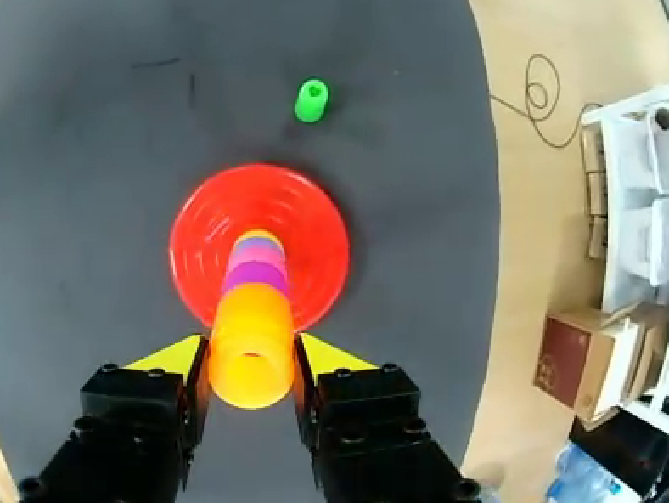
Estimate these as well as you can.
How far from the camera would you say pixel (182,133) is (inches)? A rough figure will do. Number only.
13
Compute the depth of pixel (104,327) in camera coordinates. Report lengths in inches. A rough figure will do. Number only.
13
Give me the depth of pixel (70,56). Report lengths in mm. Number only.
285
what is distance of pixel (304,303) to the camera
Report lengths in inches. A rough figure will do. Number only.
13
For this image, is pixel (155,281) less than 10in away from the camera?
no
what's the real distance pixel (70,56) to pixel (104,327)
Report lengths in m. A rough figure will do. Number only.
0.32
